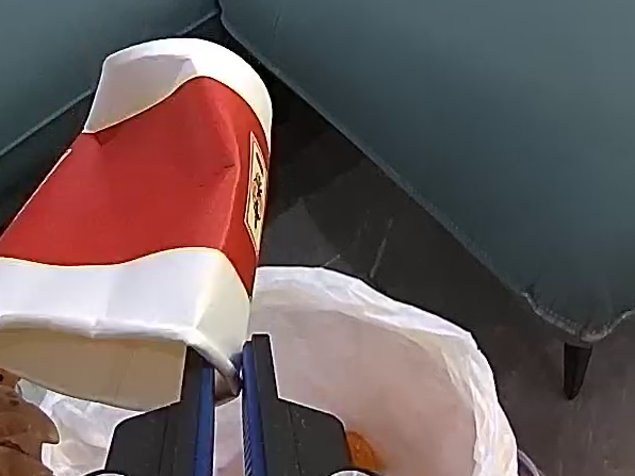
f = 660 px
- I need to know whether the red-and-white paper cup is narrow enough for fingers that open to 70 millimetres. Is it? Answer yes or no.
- no
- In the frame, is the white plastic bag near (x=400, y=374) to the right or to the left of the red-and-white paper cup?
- right
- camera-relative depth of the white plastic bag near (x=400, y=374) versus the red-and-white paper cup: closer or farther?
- farther
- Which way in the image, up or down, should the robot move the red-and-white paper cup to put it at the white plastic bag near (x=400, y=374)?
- down
